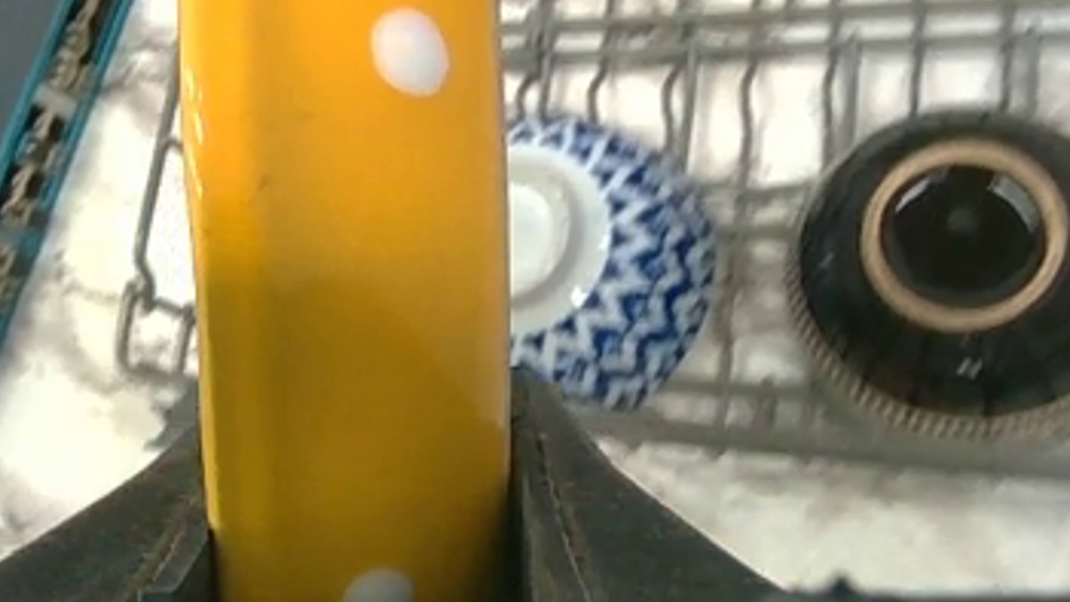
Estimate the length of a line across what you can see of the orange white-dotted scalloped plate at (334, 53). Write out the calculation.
Physical size ≈ 2.6 cm
Edge pixels: (190, 201), (505, 191)
Size in pixels = sqrt((505 - 190)^2 + (201 - 191)^2) = 315 px
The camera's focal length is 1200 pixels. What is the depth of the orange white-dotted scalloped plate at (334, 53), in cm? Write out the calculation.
Depth = focal length * physical size / size in pixels = 1200 * 2.6 / 315 = 9.9 cm
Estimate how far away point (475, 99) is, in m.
0.098
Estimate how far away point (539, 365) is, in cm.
39.8
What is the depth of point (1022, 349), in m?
0.330
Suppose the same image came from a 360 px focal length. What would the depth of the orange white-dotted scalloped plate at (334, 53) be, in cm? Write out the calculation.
Depth = focal length * physical size / size in pixels = 360 * 2.6 / 315 = 3.0 cm
